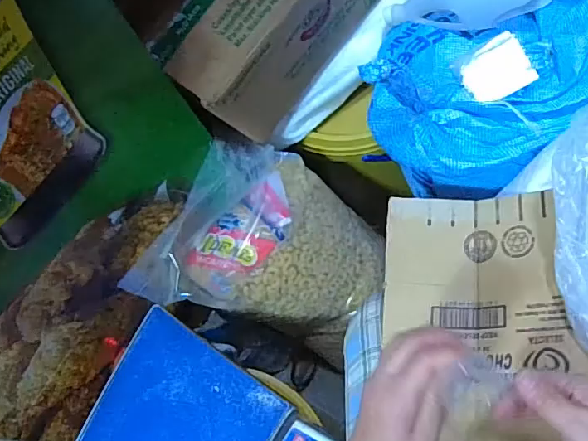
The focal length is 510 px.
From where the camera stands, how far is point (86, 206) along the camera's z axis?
19.61 inches

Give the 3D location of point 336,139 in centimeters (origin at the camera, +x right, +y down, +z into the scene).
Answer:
(6.1, -12.2, 75.7)

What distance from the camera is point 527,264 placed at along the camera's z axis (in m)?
0.46

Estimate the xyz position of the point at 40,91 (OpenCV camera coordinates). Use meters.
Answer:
(-0.219, -0.112, 0.387)

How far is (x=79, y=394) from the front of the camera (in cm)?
62.7

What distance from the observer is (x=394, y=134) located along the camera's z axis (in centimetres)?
56.1

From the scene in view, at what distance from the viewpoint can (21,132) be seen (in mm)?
394

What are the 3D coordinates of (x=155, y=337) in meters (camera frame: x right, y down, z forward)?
(-0.177, 0.139, 0.610)

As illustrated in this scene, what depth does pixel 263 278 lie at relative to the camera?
63.9cm

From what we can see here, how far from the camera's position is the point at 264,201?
2.147 ft

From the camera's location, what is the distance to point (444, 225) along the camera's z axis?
522 millimetres

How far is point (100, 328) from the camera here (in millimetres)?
606

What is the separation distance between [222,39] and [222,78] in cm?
4.6
